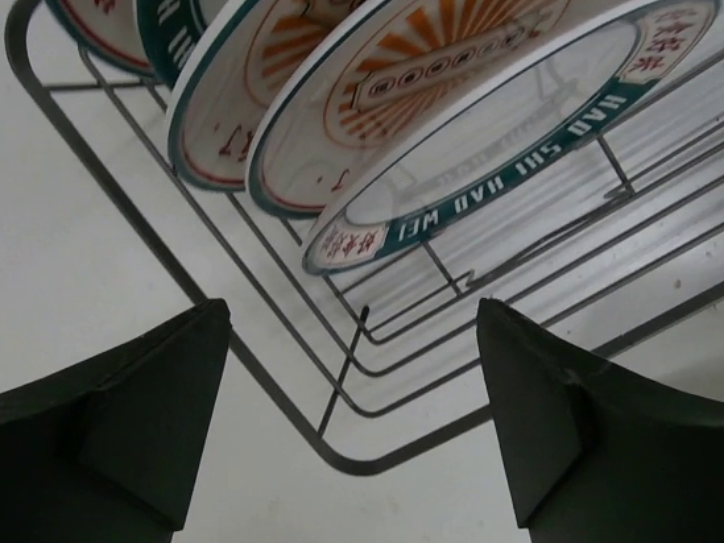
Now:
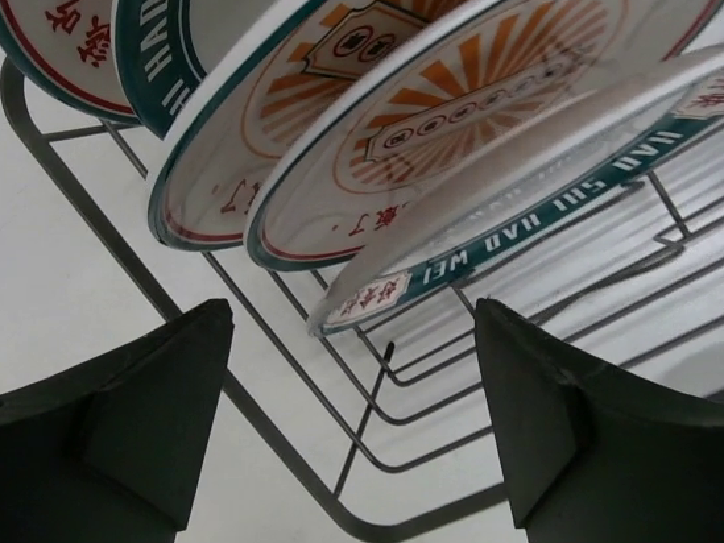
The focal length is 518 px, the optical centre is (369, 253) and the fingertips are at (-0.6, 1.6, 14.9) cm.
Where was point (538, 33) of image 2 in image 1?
out of view
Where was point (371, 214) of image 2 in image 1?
[352, 170]
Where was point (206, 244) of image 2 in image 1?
[214, 185]
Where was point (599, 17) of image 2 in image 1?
out of view
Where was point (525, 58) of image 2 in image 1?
[493, 17]
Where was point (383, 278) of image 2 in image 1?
[363, 227]
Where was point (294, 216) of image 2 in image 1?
[288, 162]
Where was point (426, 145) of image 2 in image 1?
[405, 98]
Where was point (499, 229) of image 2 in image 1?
[467, 191]
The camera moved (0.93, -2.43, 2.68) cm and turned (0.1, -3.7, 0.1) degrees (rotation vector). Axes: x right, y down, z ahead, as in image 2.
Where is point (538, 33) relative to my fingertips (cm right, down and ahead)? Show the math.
In image 1: out of view, so can't triangulate
Estimated depth ≈ 14.9 cm
Right of the camera = (x − centre x) × depth / focal length = (538 − 369) × 14.9 / 518 = 4.9 cm
Down from the camera = (y − centre y) × depth / focal length = (33 − 253) × 14.9 / 518 = -6.3 cm
From the fingertips = (right, down, depth) − fingertips = (4.9, -6.3, 14.9) − (-0.6, 1.6, 14.9) = (5.5, -7.9, 0.0) cm
Between the fingers? no
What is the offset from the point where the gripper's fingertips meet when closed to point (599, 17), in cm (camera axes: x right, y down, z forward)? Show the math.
In image 1: out of view, so can't triangulate
Estimated depth ≈ 15.8 cm
Right of the camera = (x − centre x) × depth / focal length = (599 − 369) × 15.8 / 518 = 7.0 cm
Down from the camera = (y − centre y) × depth / focal length = (17 − 253) × 15.8 / 518 = -7.2 cm
From the fingertips = (right, down, depth) − fingertips = (7.0, -7.2, 15.8) − (-0.6, 1.6, 14.9) = (7.6, -8.8, 0.9) cm
Between the fingers? no
